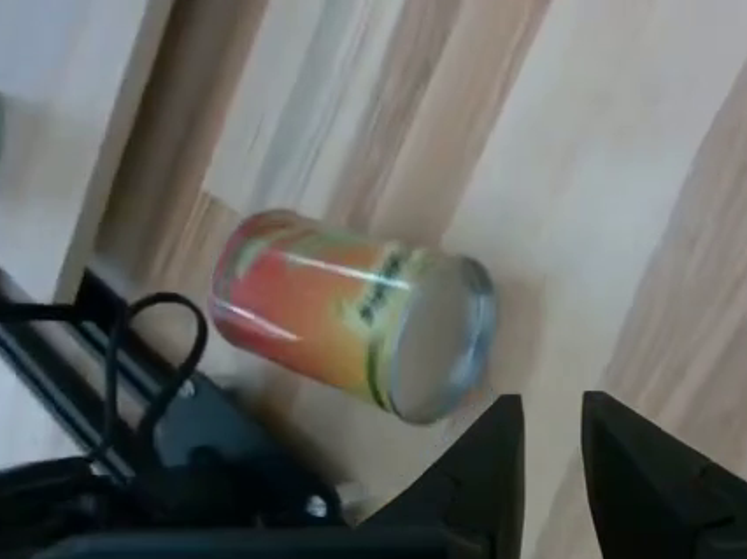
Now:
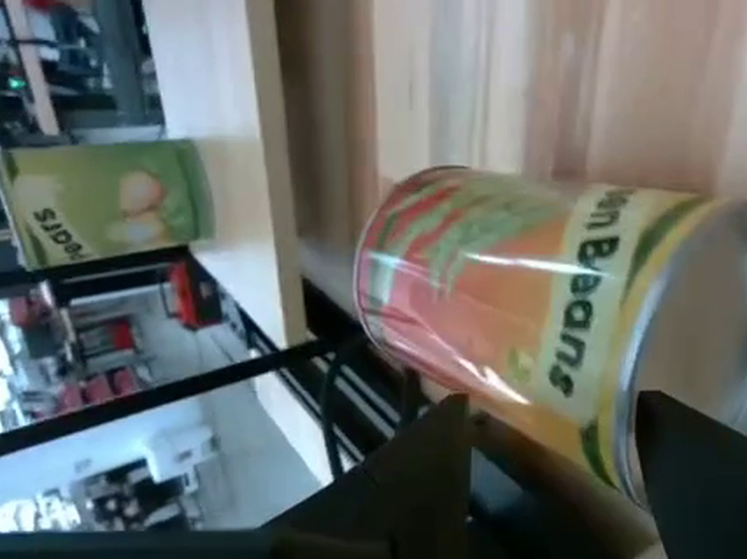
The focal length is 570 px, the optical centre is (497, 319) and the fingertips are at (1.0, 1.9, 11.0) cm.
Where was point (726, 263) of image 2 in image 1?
[455, 293]
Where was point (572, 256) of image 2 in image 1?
[377, 271]
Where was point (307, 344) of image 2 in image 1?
[58, 307]
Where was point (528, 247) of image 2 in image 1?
[349, 263]
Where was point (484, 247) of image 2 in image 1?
[319, 258]
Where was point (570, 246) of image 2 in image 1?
[377, 266]
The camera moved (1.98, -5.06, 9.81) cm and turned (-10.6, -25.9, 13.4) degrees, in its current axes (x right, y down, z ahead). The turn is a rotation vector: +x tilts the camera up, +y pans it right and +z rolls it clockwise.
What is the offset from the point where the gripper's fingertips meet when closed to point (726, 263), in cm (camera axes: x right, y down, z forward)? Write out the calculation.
In image 1: (455, 293)
Lens distortion: small
With the camera's turn undone = (455, 293) rotated by (10.6, 25.9, -13.4) degrees = (705, 158)
Parallax in y = 158 - 263 = -105 px
Pixels from centre = 158 - 319 = -161 px
Depth = (focal length × move down - pixels from centre × move ahead) / parallax = (570 × (-5.06) - (-161) × 9.81) / (-105) = (-2884.2 - (-1579.41)) / (-105) = -1304.79 / (-105) = 12.4 cm
Right of the camera = (x - centre x) × depth / focal length = (726 - 497) × 12.4 / 570 = 5.0 cm
Down from the camera = (y - centre y) × depth / focal length = (263 - 319) × 12.4 / 570 = -1.2 cm
From the fingertips = (right, down, depth) - fingertips = (5.0, -1.2, 12.4) - (1.0, 1.9, 11.0) = (4.0, -3.1, 1.4) cm
If I closed now, would that point be between the fingertips? no
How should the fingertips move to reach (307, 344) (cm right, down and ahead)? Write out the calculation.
In image 1: (58, 307)
Lens distortion: small
With the camera's turn undone = (58, 307) rotated by (10.6, 25.9, -13.4) degrees = (372, 269)
Parallax in y = 269 - 344 = -75 px
Pixels from centre = 269 - 319 = -50 px
Depth = (focal length × move down - pixels from centre × move ahead) / parallax = (570 × (-5.06) - (-50) × 9.81) / (-75) = (-2884.2 - (-490.5)) / (-75) = -2393.7 / (-75) = 31.9 cm
Right of the camera = (x - centre x) × depth / focal length = (307 - 497) × 31.9 / 570 = -10.6 cm
Down from the camera = (y - centre y) × depth / focal length = (344 - 319) × 31.9 / 570 = 1.4 cm
From the fingertips = (right, down, depth) - fingertips = (-10.6, 1.4, 31.9) - (1.0, 1.9, 11.0) = (-11.6, -0.5, 20.9) cm
If I closed now, would that point be between the fingertips? no
